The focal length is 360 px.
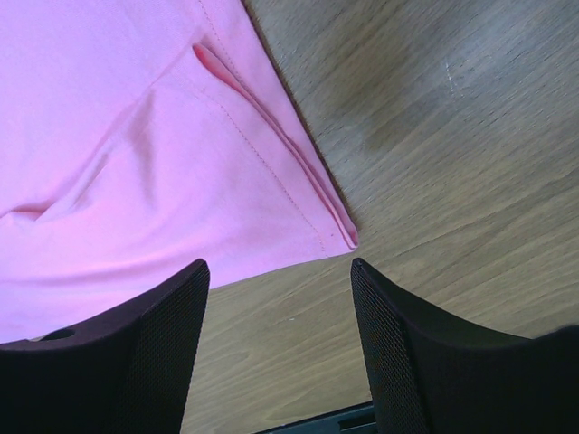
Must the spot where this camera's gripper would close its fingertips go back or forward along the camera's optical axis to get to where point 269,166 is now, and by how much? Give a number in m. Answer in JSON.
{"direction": "forward", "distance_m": 0.043}

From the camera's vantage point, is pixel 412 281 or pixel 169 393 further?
pixel 412 281

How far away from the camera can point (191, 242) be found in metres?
0.242

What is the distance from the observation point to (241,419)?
1.315 feet

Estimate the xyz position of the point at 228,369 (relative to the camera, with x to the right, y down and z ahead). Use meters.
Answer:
(-0.061, 0.144, 0.338)

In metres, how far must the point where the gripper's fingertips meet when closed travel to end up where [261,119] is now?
0.074

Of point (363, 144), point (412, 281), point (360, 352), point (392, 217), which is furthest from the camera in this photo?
point (360, 352)

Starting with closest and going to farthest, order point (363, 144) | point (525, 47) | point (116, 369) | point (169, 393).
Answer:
point (116, 369)
point (169, 393)
point (525, 47)
point (363, 144)

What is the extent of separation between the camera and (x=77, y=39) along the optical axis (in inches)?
6.84

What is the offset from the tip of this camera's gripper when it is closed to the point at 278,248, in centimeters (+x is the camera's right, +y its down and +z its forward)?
(-0.3, -0.1, 7.8)

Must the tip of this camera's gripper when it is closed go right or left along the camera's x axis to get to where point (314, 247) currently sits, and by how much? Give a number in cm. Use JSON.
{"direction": "right", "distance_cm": 2.0}

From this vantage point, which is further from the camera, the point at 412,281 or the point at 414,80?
the point at 412,281

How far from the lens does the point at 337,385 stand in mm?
319

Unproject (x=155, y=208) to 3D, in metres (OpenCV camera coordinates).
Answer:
(-0.088, -0.007, 0.228)

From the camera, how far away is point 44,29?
17.4cm

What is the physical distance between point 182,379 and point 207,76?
131mm

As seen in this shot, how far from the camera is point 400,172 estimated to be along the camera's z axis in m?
0.184

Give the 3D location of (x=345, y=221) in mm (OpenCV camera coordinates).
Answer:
(31, 2, 205)

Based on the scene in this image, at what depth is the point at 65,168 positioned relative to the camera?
8.84 inches

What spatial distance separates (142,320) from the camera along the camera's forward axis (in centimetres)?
8.6

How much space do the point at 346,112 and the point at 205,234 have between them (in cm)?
12.1

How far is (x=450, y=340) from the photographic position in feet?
0.208

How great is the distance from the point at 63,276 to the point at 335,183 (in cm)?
24.8

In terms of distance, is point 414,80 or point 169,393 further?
point 414,80

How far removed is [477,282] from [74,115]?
0.258 metres

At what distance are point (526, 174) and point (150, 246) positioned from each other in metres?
0.233

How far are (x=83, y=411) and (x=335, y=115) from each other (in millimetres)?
151
